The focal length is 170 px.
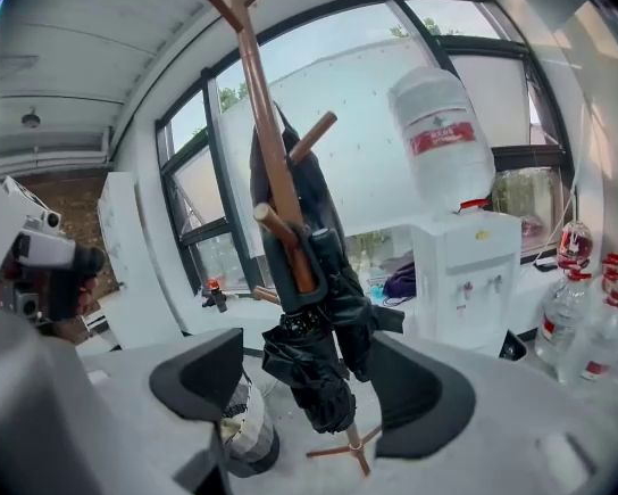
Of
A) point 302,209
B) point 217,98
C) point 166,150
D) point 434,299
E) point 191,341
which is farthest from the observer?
point 166,150

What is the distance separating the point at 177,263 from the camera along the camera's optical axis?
167.7 centimetres

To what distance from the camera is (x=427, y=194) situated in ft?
1.555

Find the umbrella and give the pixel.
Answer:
(318, 376)

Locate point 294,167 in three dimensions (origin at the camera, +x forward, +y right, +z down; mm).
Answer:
(221, -19, -109)

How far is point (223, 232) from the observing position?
55.94 inches

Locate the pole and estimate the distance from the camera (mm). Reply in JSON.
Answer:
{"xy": [262, 120], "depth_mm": 200}

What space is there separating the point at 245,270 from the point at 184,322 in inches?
45.72

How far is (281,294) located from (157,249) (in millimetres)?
2012

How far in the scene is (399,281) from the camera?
910 mm

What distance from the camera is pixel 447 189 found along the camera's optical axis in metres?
0.417

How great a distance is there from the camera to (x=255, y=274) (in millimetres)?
1406

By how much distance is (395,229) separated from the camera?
3.575 ft

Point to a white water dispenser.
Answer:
(469,266)

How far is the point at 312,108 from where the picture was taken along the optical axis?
0.977m

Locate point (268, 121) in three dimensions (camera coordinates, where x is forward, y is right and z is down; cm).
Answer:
(20.1, -5.5, -17.3)

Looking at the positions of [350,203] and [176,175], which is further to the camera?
[176,175]

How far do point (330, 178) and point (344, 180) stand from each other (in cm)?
9.7

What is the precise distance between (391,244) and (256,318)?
109.4 cm

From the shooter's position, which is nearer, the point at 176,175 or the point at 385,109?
the point at 385,109
